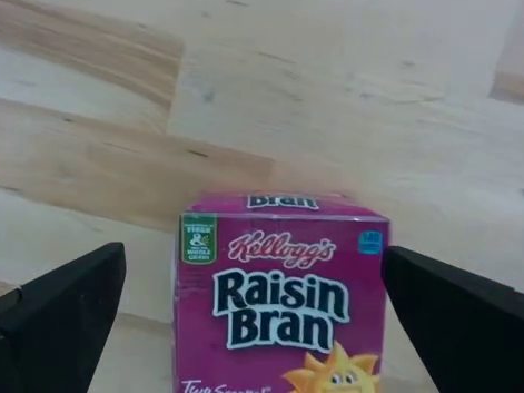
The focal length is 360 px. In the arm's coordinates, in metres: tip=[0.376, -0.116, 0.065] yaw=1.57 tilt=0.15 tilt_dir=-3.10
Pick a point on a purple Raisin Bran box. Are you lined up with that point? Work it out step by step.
Purple Raisin Bran box: at (280, 293)
Spot straight below the gripper: (252, 244)
Error right in the image: about 0.010 m
Error up in the image: about -0.018 m
Image right, in the arm's axes = (cos(yaw), sin(yaw)) = (cos(1.57), sin(1.57)) = (0.001, 1.000)
Image up, in the arm's axes = (-sin(yaw), cos(yaw)) = (-1.000, 0.001)
Move = error right * image right + error up * image up = 0.010 * (0.001, 1.000) + (-0.018) * (-1.000, 0.001) = (0.018, 0.010) m
Goal = tip + move = (0.376, -0.116) + (0.018, 0.010) = (0.394, -0.106) m
Distance to move = sqrt(0.018^2 + 0.010^2) = 0.021 m
Lined up (within 0.02 m)? 0.021 >= 0.02, so no
